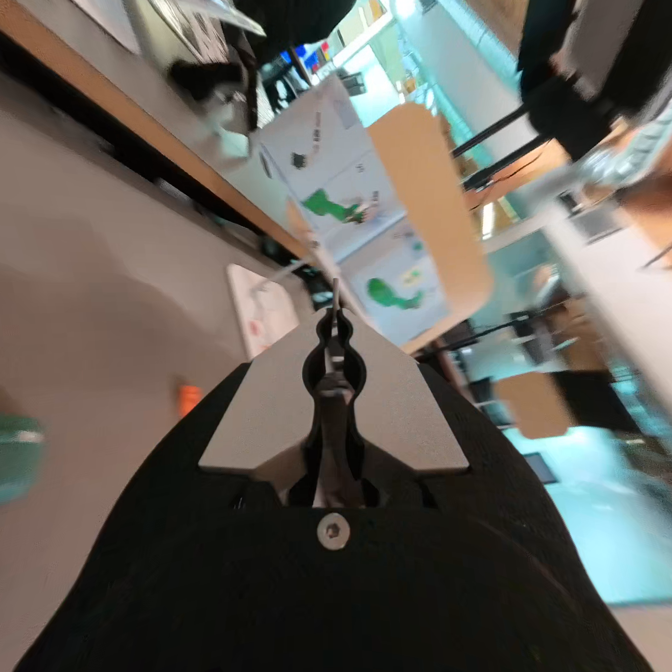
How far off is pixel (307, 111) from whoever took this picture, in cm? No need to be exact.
34
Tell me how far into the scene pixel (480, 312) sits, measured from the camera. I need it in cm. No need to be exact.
361
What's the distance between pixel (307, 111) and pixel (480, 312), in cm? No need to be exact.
378
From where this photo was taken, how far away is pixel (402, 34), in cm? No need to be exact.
489
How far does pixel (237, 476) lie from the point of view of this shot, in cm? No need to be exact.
6
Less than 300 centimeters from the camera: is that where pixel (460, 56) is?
no
